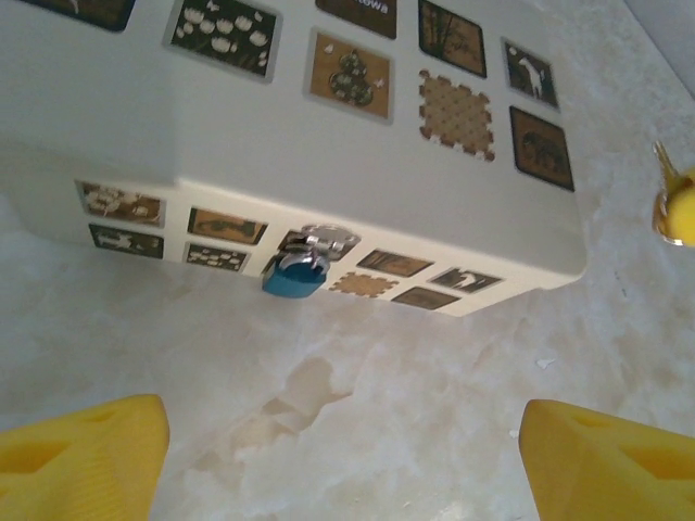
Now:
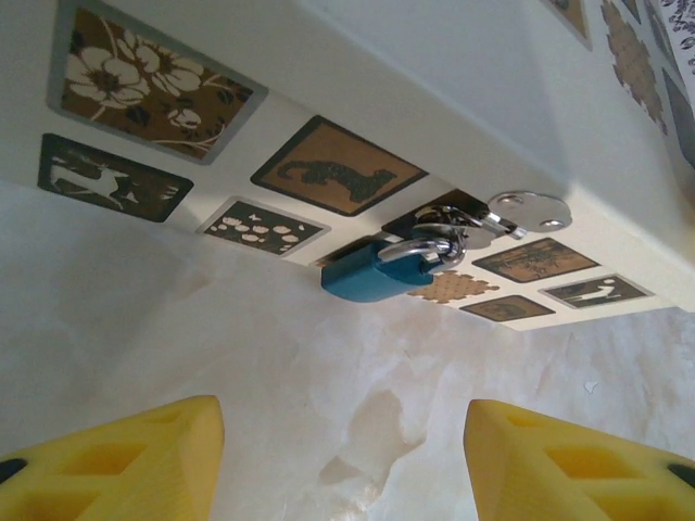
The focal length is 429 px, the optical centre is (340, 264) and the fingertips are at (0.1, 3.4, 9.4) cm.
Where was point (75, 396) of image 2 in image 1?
[114, 353]
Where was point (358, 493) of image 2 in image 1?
[292, 422]
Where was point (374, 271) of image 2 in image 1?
[279, 276]
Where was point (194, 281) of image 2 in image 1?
[181, 290]
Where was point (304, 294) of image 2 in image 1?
[255, 295]
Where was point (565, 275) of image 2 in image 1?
[425, 269]
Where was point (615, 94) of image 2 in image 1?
[416, 147]
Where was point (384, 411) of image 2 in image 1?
[317, 371]
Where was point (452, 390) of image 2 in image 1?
[380, 360]
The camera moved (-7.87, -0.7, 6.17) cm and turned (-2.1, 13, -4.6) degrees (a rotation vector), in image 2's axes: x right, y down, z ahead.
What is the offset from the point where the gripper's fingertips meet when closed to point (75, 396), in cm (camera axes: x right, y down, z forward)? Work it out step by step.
Match in image 1: (114, 353)
Lens distortion: small
Without the rotation = (114, 353) rotated by (2.1, -13, 4.6) degrees = (-35, 325)
Shift in x = -35 - 75 = -110 px
Pixels from centre = -35 - 340 = -375 px
Depth = (focal length * move right - pixels from centre * move ahead) / shift = (429 * (-7.87) - (-375) * 6.17) / (-110) = (-3376.23 - (-2313.75)) / (-110) = -1062.48 / (-110) = 9.7 cm
Right of the camera = (x - centre x) * depth / focal length = (75 - 340) * 9.7 / 429 = -6.0 cm
Down from the camera = (y - centre y) * depth / focal length = (396 - 264) * 9.7 / 429 = 3.0 cm
From the fingertips = (right, down, depth) - fingertips = (-6.0, 3.0, 9.7) - (0.1, 3.4, 9.4) = (-6.1, -0.4, 0.3) cm
If I closed now, would that point be between the fingertips? no
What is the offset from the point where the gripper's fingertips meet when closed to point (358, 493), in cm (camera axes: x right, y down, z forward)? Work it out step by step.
Match in image 1: (292, 422)
Lens distortion: small
Without the rotation = (292, 422) rotated by (2.1, -13, 4.6) degrees = (178, 404)
Shift in x = 178 - 358 = -180 px
Pixels from centre = 178 - 340 = -162 px
Depth = (focal length * move right - pixels from centre * move ahead) / shift = (429 * (-7.87) - (-162) * 6.17) / (-180) = (-3376.23 - (-999.54)) / (-180) = -2376.69 / (-180) = 13.2 cm
Right of the camera = (x - centre x) * depth / focal length = (358 - 340) * 13.2 / 429 = 0.6 cm
Down from the camera = (y - centre y) * depth / focal length = (493 - 264) * 13.2 / 429 = 7.0 cm
From the fingertips = (right, down, depth) - fingertips = (0.6, 7.0, 13.2) - (0.1, 3.4, 9.4) = (0.5, 3.6, 3.8) cm
If I closed now, would that point be between the fingertips? no
